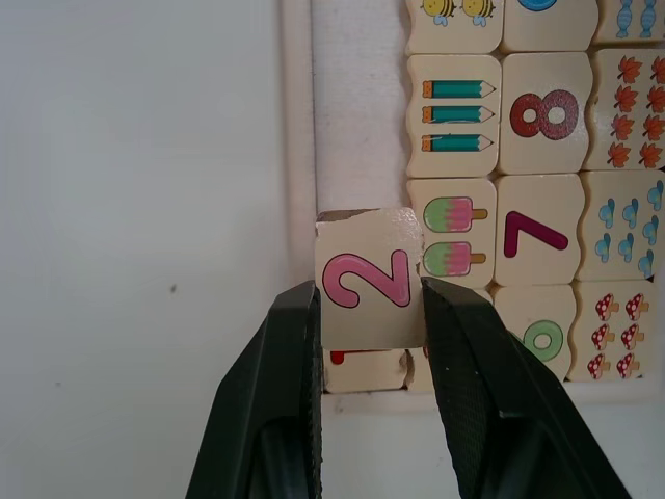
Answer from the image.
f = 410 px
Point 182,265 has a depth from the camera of 5 inches.
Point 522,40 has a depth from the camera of 5 inches.
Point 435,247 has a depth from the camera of 5 inches.
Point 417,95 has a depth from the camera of 5 inches.
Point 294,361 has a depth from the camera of 3 inches.
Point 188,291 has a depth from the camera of 5 inches.
